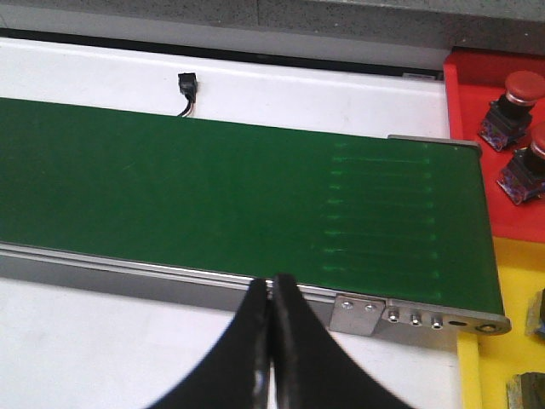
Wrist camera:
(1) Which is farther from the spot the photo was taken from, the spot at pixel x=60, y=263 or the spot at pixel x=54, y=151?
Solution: the spot at pixel x=54, y=151
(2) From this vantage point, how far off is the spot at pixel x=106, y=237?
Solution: approx. 31.5 cm
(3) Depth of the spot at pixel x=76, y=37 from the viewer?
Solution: approx. 57.5 cm
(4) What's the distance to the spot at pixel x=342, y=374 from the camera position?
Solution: approx. 6.9 cm
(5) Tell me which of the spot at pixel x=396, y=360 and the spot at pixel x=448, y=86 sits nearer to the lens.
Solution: the spot at pixel x=396, y=360
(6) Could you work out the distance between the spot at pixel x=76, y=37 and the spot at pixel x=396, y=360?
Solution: approx. 55.5 cm
